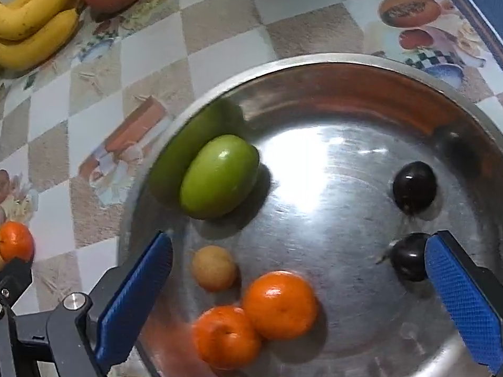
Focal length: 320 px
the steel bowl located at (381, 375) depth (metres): 0.144
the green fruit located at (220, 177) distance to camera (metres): 0.170
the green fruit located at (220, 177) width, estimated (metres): 0.036
